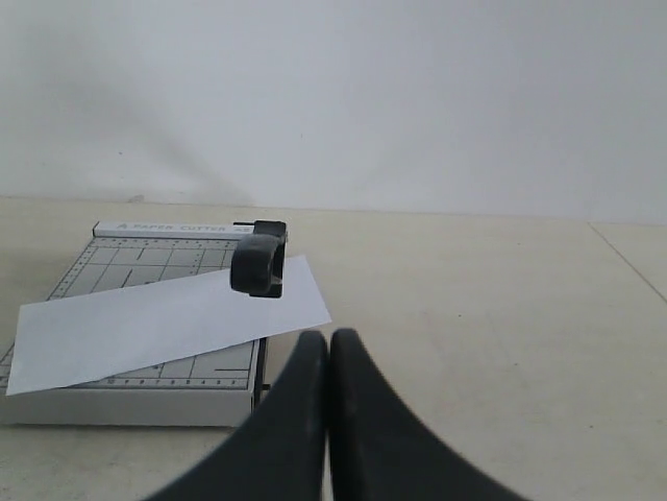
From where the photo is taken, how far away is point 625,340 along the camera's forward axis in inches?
18.24

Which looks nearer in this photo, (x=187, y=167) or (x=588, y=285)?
(x=588, y=285)

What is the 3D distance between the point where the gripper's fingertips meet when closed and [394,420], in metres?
0.042

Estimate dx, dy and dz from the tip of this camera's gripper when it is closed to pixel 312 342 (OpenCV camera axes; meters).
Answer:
(-0.004, -0.008, -0.012)

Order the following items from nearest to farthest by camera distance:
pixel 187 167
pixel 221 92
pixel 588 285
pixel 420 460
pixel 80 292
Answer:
pixel 420 460
pixel 80 292
pixel 588 285
pixel 221 92
pixel 187 167

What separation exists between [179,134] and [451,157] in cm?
32.9

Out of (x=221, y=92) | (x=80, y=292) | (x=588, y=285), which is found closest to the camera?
(x=80, y=292)

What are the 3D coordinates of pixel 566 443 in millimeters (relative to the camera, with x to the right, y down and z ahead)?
(163, 149, 361)

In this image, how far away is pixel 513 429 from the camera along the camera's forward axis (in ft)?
1.210

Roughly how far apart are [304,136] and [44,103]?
300 millimetres

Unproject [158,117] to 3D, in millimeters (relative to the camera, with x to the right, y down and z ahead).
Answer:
(-202, -129, 603)

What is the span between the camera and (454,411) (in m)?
0.380

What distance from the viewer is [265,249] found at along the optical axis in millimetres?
229

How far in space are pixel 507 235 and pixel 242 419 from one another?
1.351ft

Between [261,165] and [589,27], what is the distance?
396 mm

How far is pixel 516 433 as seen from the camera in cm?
36.5

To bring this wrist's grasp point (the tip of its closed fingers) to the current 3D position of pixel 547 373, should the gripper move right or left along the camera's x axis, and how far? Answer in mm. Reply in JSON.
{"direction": "right", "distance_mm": 176}

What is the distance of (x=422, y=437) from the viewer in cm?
7.5

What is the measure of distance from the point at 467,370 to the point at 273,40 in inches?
15.30

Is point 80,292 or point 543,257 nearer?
point 80,292

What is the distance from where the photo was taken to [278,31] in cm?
55.5

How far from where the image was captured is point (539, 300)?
0.513 meters

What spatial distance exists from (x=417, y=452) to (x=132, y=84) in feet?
1.956

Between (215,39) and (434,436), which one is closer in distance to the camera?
(434,436)

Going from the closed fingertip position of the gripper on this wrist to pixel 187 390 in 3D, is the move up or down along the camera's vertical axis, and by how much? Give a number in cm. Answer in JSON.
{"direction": "down", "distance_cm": 7.5}

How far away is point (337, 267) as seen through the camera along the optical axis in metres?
0.548

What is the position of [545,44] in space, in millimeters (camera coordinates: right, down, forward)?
(232, -199, 563)
